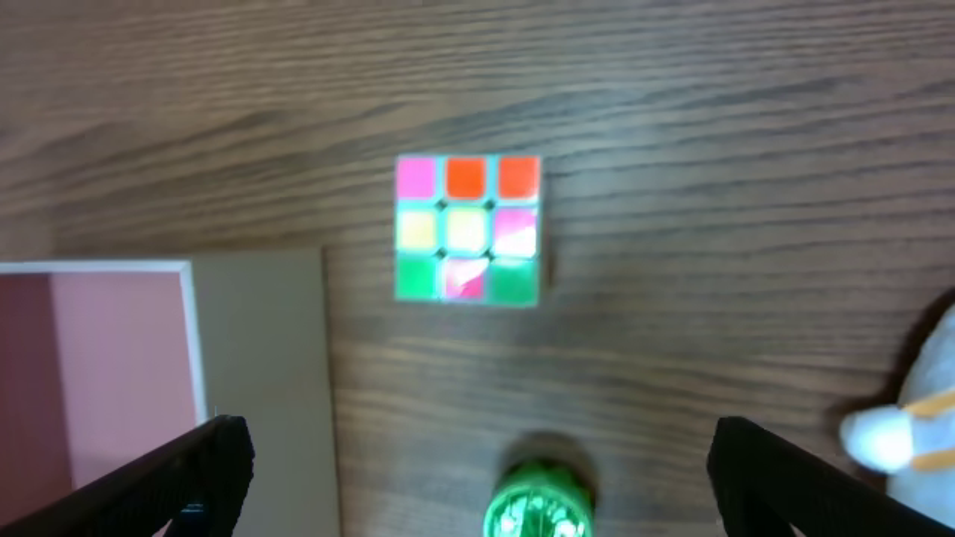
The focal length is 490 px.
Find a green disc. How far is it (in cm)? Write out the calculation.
Pixel: (537, 510)
Endpoints: (491, 498), (591, 498)
Size in pixels = 591 - 491 = 100 px
Actual size ≈ 4.8 cm
Distance = focal length × actual size / size in pixels = 490 × 4.8 / 100 = 23.5 cm
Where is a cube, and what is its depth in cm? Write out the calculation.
Pixel: (469, 228)
Endpoints: (467, 155), (467, 303)
Size in pixels = 303 - 155 = 148 px
Actual size ≈ 5.4 cm
Distance = focal length × actual size / size in pixels = 490 × 5.4 / 148 = 17.9 cm
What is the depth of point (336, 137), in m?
0.247
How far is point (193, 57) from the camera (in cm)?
26.1
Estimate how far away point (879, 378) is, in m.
0.202
